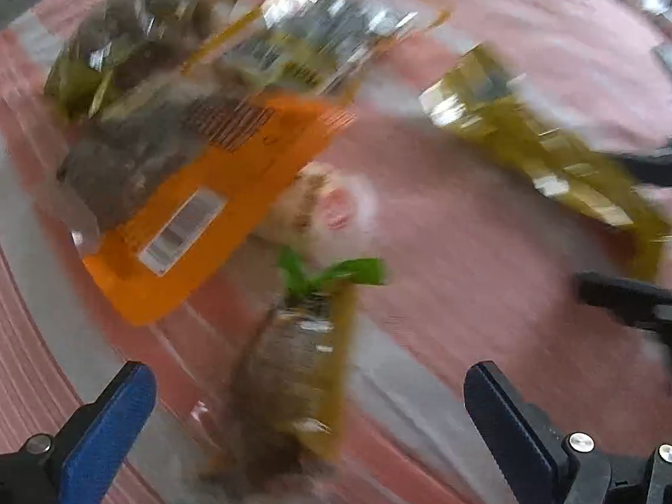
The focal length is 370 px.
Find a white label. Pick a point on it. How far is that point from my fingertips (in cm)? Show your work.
Where the fingertips would meet: at (306, 354), depth ≈ 13.1 cm
White label: at (206, 205), depth ≈ 11.9 cm
Ahead = object depth - fingertip depth = 11.9 - 13.1 = -1.2 cm
Right of the fingertips ≈ -3.3 cm
Down from the fingertips ≈ -5.2 cm
Total distance = √(ahead² + right² + down²) = √((-1.2)² + (-3.3)² + (-5.2)²) = 6.3 cm
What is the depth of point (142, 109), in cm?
13.9
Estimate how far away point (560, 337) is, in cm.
13.2
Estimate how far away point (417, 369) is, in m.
0.130
